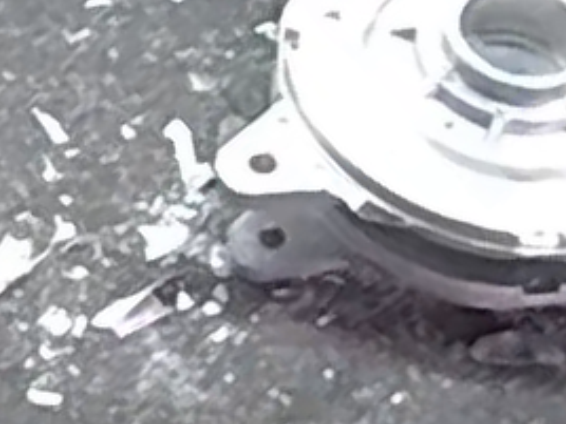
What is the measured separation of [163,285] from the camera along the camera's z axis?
0.409 m

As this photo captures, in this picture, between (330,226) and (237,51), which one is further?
(237,51)

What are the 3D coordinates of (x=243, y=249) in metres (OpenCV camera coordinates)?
(-0.012, 0.011, 0.413)

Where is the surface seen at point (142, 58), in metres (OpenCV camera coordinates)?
(-0.047, -0.051, 0.454)

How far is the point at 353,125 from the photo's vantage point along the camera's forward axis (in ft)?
1.312

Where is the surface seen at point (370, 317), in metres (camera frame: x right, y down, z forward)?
(0.026, 0.031, 0.411)

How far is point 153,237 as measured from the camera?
1.368ft

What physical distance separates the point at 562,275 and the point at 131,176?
0.134 m

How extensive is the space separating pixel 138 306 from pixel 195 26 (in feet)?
0.360

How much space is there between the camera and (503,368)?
40.5 cm

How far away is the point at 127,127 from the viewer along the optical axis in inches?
17.25

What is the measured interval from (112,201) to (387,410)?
0.106 meters

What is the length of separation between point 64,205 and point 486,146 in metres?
0.129

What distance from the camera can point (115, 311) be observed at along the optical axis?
403 millimetres

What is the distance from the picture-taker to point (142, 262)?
0.413 m

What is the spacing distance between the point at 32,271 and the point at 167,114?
7.1 cm

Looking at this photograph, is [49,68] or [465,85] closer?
[465,85]

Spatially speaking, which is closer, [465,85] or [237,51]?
[465,85]

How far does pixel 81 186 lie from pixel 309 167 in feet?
0.257

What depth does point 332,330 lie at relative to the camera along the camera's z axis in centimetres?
40.7

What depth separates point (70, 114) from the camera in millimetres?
439
